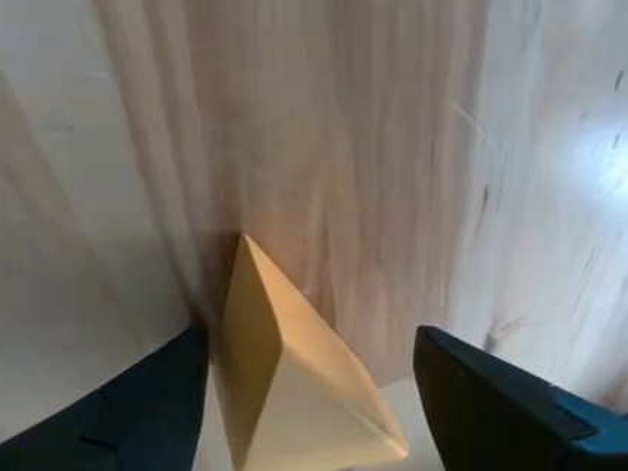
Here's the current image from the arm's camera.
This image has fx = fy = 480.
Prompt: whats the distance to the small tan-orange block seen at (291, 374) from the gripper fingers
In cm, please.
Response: 3

